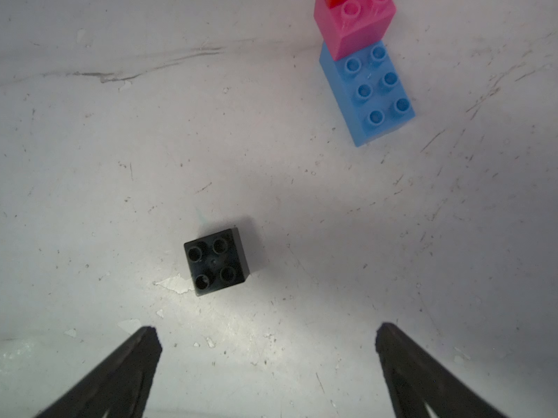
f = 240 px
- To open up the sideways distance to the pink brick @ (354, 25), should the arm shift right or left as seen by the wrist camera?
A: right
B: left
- B
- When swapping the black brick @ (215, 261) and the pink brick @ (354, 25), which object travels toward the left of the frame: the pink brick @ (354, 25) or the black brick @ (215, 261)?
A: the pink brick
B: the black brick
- A
